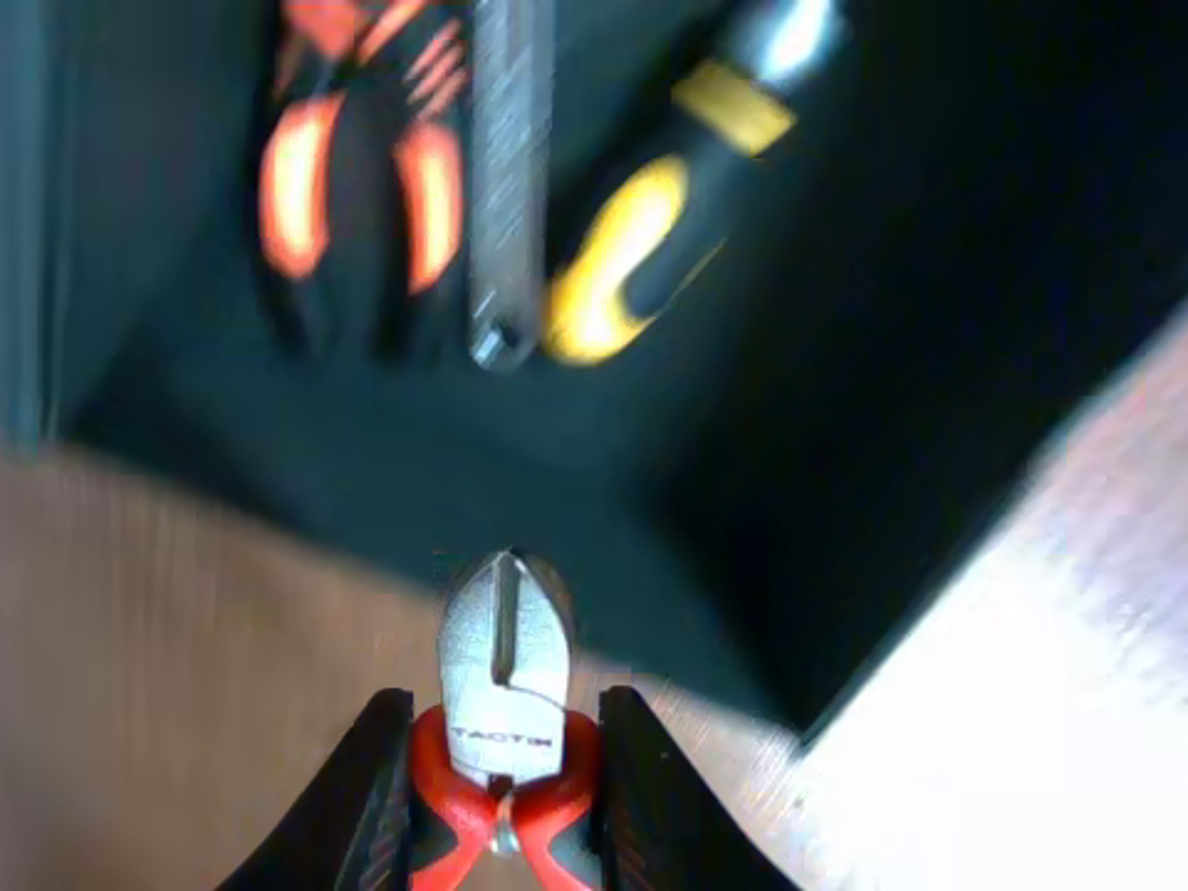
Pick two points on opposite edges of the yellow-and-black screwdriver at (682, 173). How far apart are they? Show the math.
True size ≈ 2.4 cm
Edge pixels: (636, 146), (730, 201)
Size in pixels = √((730 - 636)² + (201 - 146)²) = 109 px
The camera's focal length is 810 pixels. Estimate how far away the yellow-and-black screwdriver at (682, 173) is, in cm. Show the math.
Distance = focal length × true size / size in pixels = 810 × 2.4 / 109 = 17.8 cm
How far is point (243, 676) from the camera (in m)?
0.327
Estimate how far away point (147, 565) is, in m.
0.304
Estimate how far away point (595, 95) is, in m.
0.189
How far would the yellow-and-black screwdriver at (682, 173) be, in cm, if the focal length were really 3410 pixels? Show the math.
Distance = focal length × true size / size in pixels = 3410 × 2.4 / 109 = 75.1 cm
